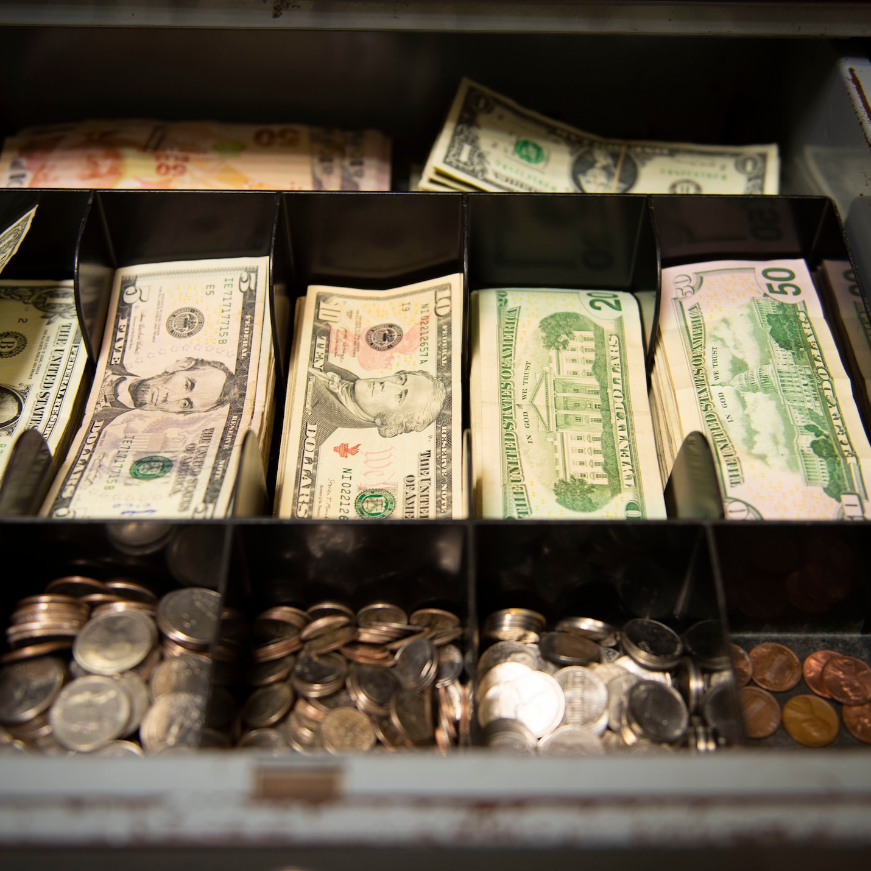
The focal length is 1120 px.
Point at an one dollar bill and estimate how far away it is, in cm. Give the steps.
Position in the image: (577, 157)
Opposite edges: (436, 142), (777, 176)
Size in the image = √((777 - 436)² + (176 - 142)²) = 343 px
Actual size ≈ 14.8 cm
Depth = focal length × actual size / size in the image = 1120 × 14.8 / 343 = 48.3 cm
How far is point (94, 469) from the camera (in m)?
0.398
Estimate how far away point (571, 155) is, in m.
0.492
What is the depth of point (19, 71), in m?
0.488
